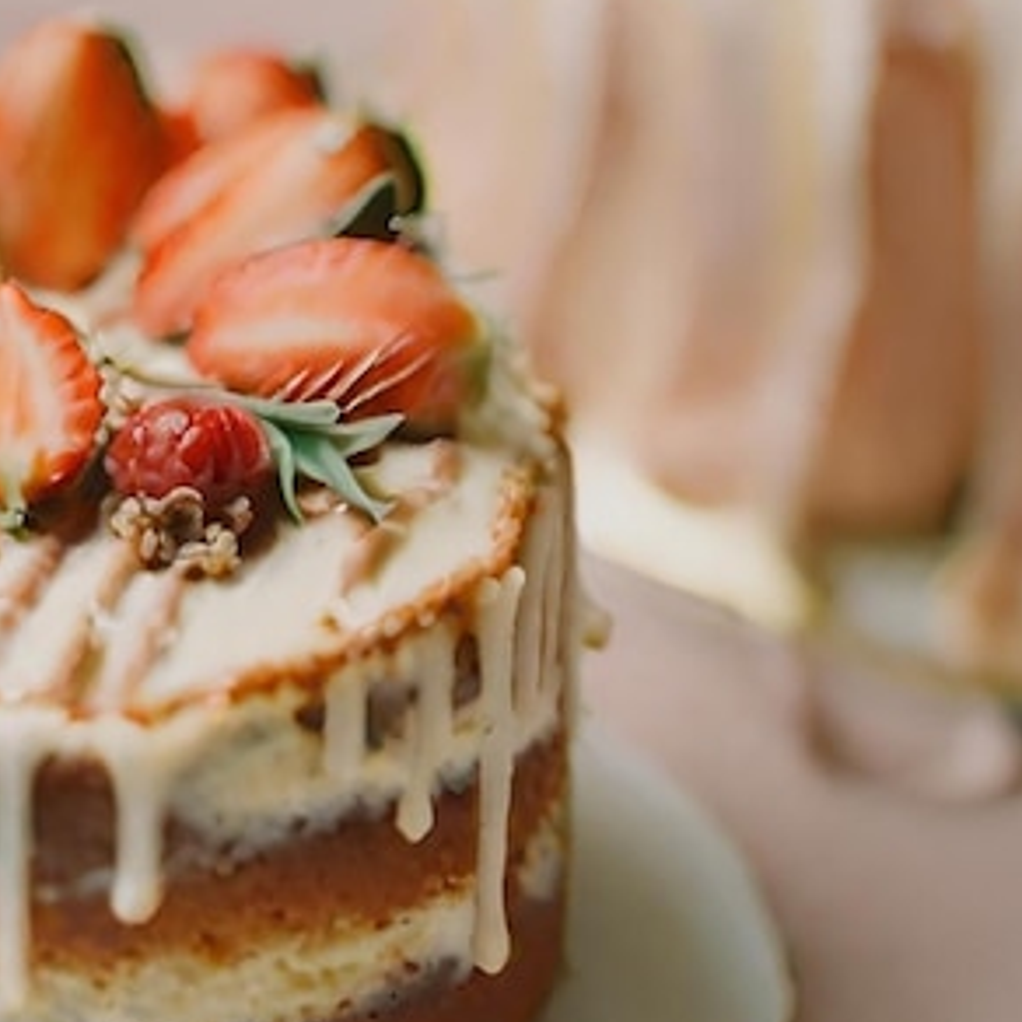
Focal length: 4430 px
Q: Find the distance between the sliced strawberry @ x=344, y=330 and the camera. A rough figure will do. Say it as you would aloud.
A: Six hundred forty-six millimetres
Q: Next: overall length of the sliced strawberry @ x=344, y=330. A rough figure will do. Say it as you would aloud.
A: Forty-two millimetres
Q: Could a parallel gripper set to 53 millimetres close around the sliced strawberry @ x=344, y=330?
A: Yes
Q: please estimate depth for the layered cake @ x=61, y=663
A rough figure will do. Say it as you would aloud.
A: Six hundred seven millimetres
